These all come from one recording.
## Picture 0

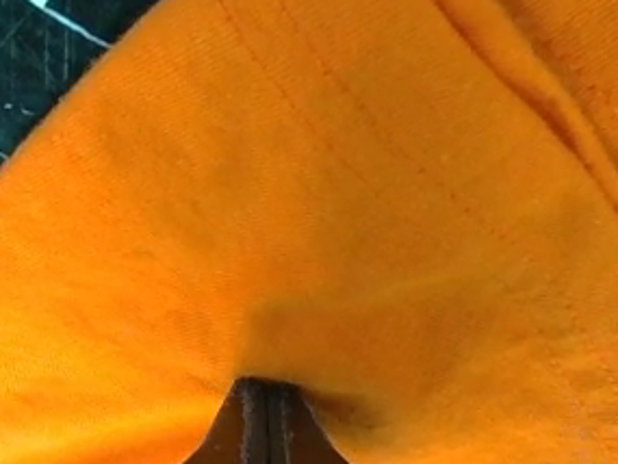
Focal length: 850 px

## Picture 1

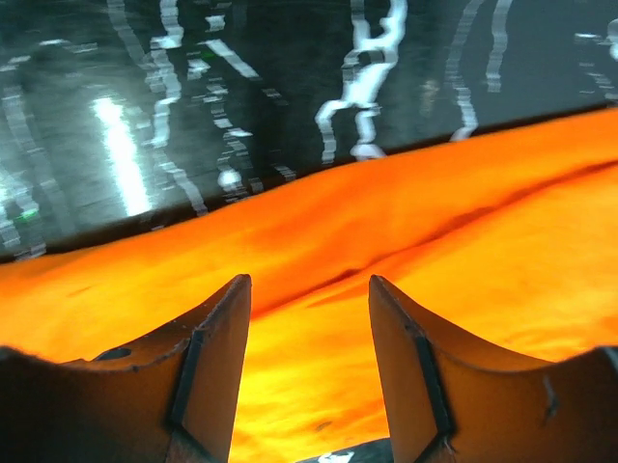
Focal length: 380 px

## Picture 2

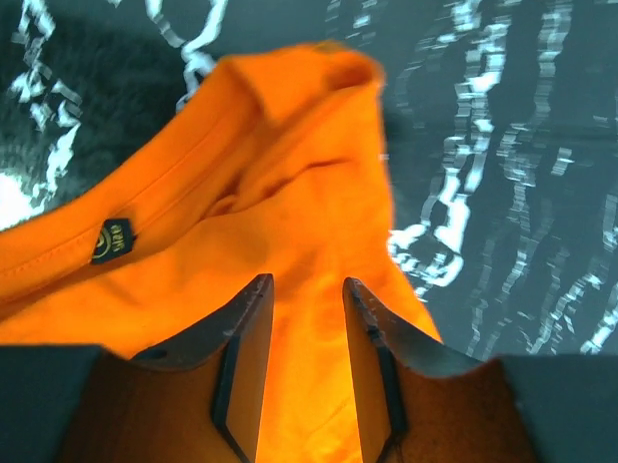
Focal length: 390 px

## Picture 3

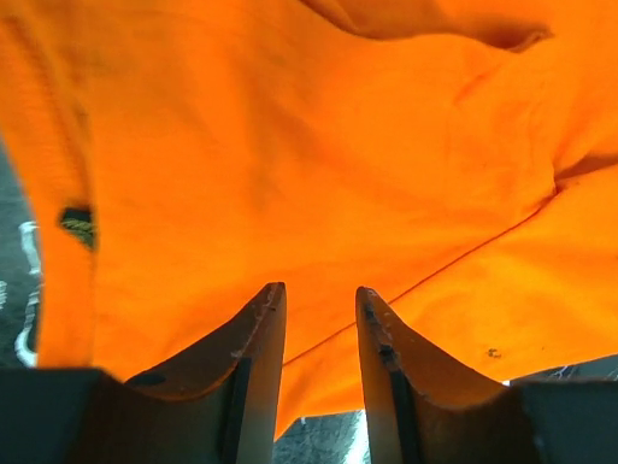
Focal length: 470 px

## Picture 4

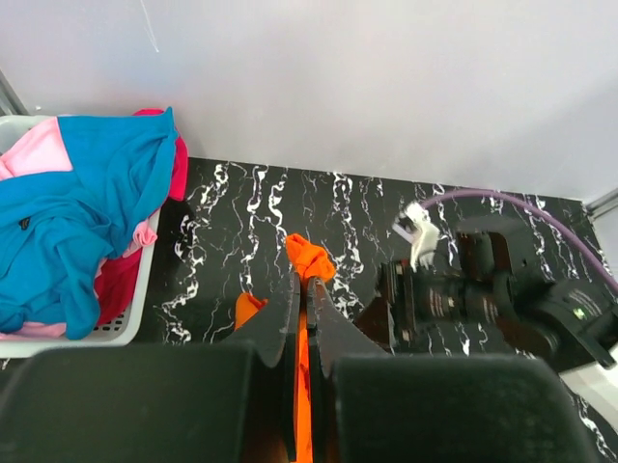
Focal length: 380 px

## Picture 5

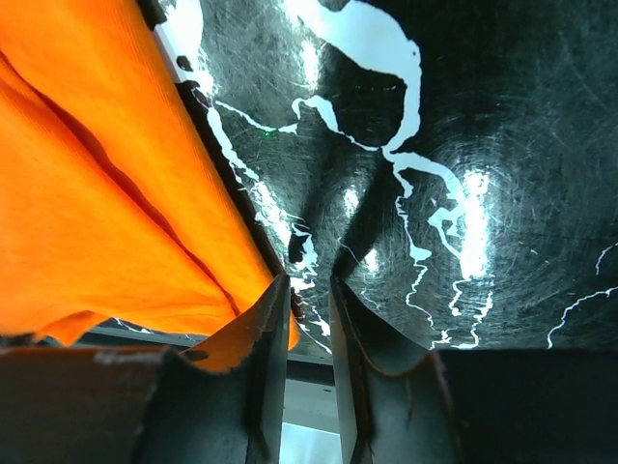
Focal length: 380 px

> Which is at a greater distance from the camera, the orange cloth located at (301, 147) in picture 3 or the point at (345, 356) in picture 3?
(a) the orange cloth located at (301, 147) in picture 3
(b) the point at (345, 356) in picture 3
b
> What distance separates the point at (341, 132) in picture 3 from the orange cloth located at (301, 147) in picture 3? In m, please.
0.015 meters
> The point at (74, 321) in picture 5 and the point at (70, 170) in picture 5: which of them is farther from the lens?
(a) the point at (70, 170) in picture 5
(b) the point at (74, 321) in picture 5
b
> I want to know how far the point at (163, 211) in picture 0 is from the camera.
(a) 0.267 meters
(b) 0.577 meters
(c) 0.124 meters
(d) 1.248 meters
c
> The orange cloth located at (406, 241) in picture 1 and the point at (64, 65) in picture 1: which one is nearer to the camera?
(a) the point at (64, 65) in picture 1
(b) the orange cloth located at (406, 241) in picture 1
a
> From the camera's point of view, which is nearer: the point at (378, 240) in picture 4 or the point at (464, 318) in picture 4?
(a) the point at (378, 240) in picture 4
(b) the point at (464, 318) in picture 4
b
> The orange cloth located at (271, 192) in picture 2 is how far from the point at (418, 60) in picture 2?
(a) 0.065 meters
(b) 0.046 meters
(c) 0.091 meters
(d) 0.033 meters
c
